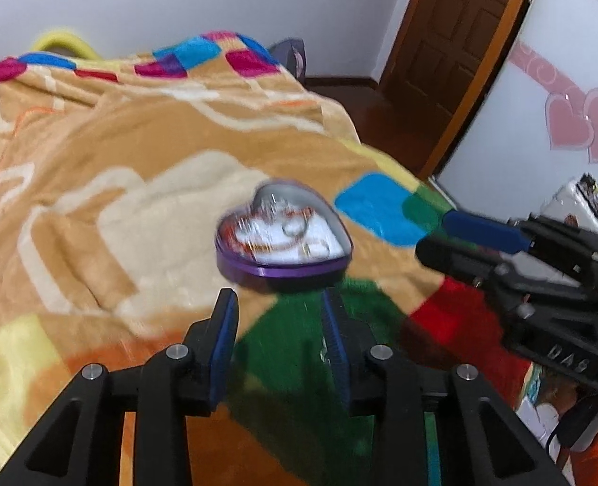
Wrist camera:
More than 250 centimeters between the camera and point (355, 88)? no
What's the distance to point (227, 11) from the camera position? about 102.5 centimeters
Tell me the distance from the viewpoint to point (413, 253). about 26.1 centimeters
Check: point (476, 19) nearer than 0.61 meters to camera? no
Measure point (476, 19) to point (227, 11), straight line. about 140.6 centimeters
